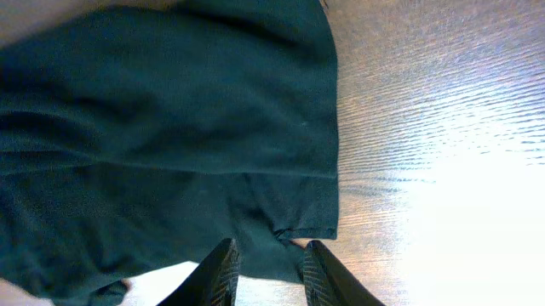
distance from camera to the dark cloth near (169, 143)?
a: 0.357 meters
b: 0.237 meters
b
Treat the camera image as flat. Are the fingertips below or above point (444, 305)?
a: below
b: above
b
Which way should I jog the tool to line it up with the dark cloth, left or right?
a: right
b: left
b
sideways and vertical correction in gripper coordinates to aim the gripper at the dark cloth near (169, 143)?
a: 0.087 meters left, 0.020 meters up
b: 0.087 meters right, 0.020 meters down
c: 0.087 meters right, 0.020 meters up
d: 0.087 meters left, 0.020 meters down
d
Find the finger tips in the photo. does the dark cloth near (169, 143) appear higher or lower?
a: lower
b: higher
b
